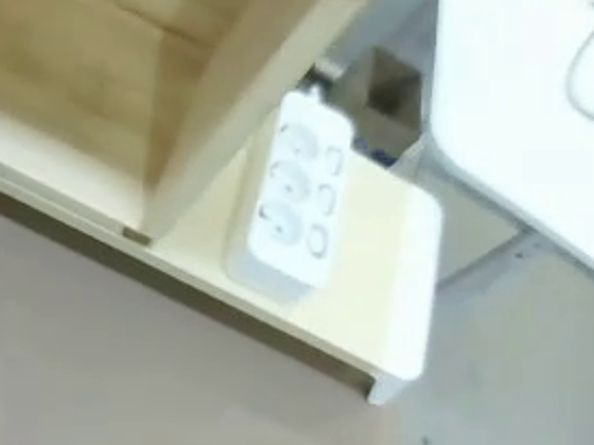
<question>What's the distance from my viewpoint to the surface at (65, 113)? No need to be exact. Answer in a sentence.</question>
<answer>The surface at (65, 113) has a depth from the camera of 55 centimeters.</answer>
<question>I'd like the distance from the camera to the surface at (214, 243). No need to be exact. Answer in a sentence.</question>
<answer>The surface at (214, 243) appears at a camera distance of 59 centimeters.</answer>
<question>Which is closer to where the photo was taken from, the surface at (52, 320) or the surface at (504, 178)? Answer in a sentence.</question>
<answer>Between the surface at (52, 320) and the surface at (504, 178), the one closer to the camera is the surface at (52, 320).</answer>
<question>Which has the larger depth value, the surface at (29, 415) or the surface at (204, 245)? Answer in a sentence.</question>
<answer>Between the surface at (29, 415) and the surface at (204, 245), the one lying at greater depth is the surface at (204, 245).</answer>
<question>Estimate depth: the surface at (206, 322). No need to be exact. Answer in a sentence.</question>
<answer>In this image, the depth of the surface at (206, 322) is roughly 61 centimeters.</answer>
